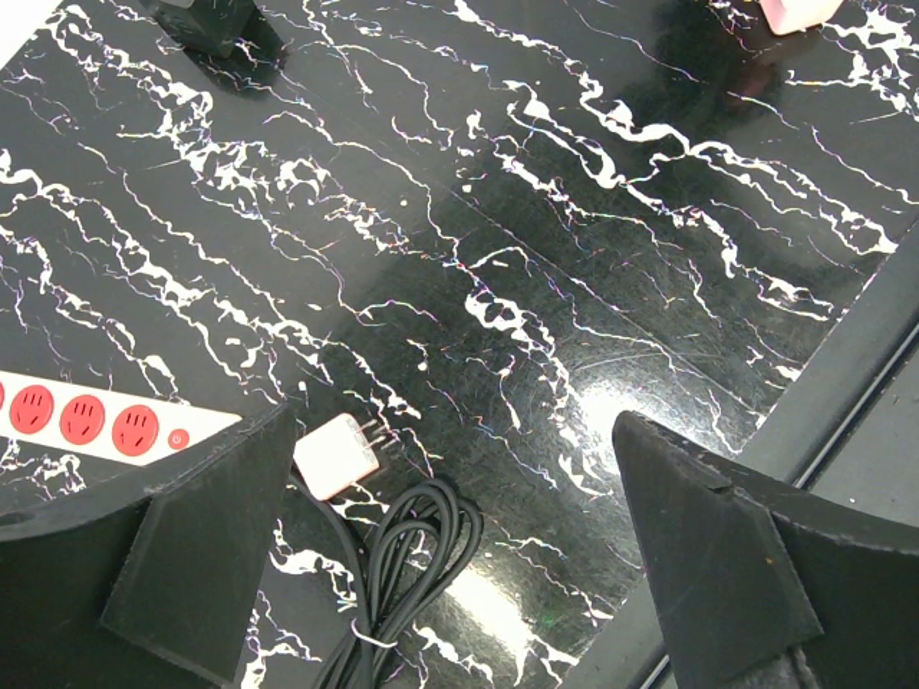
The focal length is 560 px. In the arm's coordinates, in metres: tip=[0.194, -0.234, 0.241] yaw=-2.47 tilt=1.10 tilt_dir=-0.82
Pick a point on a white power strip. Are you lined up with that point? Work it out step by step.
White power strip: pixel (86, 418)
Spot straight below the gripper: (514, 457)
Offset right in the picture ≈ -0.302 m
Offset up in the picture ≈ 0.025 m
Picture right, in the arm's axes = (cos(yaw), sin(yaw)) = (cos(-2.47), sin(-2.47)) = (-0.783, -0.622)
Picture up, in the arm's axes = (-sin(yaw), cos(yaw)) = (0.622, -0.783)
Move = offset right * picture right + offset up * picture up = -0.302 * (-0.783, -0.622) + 0.025 * (0.622, -0.783) = (0.252, 0.168) m
Goal = tip + move = (0.194, -0.234) + (0.252, 0.168) = (0.446, -0.066) m
Distance to move = sqrt(0.252^2 + 0.168^2) = 0.303 m
Lined up (within 0.02 m)? 0.303 >= 0.02, so no
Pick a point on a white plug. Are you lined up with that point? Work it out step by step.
White plug: pixel (338, 457)
Spot straight below the gripper: (514, 457)
Offset right in the picture ≈ -0.112 m
Offset up in the picture ≈ -0.001 m
Picture right, in the arm's axes = (cos(yaw), sin(yaw)) = (cos(-2.47), sin(-2.47)) = (-0.783, -0.622)
Picture up, in the arm's axes = (-sin(yaw), cos(yaw)) = (0.622, -0.783)
Move = offset right * picture right + offset up * picture up = -0.112 * (-0.783, -0.622) + (-0.001) * (0.622, -0.783) = (0.087, 0.070) m
Goal = tip + move = (0.194, -0.234) + (0.087, 0.070) = (0.281, -0.164) m
Distance to move = sqrt(0.087^2 + 0.070^2) = 0.112 m
Lined up (within 0.02 m)? 0.112 >= 0.02, so no
